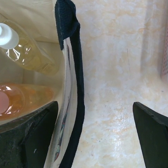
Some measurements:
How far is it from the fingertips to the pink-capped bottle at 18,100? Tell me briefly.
About 11.6cm from the pink-capped bottle at 18,100.
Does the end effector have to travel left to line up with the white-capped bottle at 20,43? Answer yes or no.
yes
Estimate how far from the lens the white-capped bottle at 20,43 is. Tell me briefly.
20.1cm, roughly.
